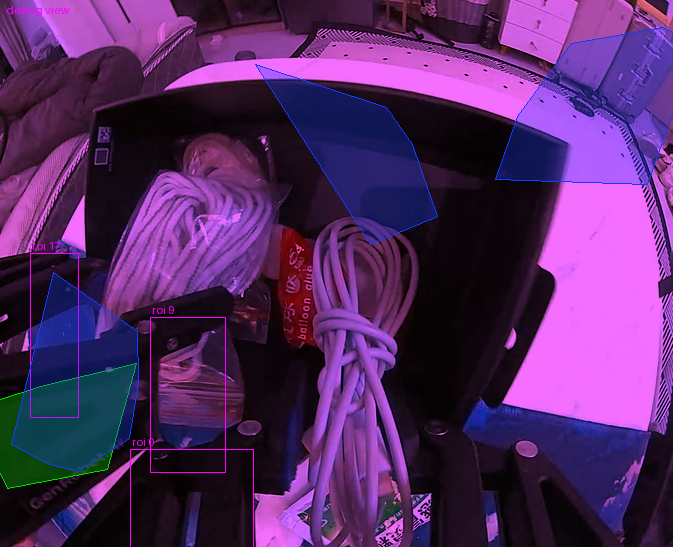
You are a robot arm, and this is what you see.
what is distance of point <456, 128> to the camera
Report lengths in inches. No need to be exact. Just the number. 4
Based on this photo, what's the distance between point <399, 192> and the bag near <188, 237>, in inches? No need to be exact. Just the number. 4
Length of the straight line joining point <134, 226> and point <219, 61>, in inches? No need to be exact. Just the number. 68
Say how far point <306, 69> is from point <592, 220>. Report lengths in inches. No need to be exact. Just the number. 10
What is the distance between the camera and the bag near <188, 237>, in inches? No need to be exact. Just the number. 5
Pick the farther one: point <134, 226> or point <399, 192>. point <399, 192>
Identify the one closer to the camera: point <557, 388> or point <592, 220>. point <557, 388>
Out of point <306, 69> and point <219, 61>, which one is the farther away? point <219, 61>
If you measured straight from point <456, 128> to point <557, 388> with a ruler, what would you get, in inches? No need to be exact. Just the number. 5
